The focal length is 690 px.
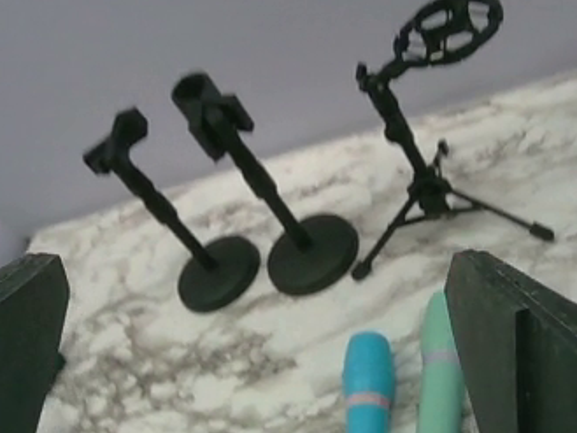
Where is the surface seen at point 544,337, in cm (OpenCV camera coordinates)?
(3.6, 1.7, 9.7)

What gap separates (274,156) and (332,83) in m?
0.15

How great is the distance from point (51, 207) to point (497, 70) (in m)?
0.72

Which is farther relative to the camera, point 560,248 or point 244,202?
point 244,202

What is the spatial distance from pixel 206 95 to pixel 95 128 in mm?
390

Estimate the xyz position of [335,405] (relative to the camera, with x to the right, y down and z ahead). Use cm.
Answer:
(4.3, 17.1, 63.6)

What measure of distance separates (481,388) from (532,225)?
1.832ft

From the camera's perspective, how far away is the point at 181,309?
2.722ft

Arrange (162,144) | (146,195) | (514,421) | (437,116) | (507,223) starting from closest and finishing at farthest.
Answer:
(514,421) < (507,223) < (146,195) < (437,116) < (162,144)

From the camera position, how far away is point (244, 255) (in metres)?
0.82

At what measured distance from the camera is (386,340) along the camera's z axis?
621 mm

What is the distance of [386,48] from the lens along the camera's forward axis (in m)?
0.80

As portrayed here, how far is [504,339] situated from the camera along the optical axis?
0.12m

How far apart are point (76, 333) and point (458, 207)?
0.51 m

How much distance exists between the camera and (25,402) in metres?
0.13

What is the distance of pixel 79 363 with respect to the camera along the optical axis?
2.803ft

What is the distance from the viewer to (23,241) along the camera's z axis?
3.850ft

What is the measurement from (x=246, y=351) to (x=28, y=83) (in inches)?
19.15

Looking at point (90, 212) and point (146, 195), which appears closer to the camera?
point (146, 195)

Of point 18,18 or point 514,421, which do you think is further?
point 18,18

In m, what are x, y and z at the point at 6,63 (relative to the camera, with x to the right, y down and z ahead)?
(-0.379, -0.205, 0.907)

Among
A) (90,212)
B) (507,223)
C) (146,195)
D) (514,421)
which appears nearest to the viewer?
(514,421)

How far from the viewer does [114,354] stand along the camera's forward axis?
83.3 centimetres
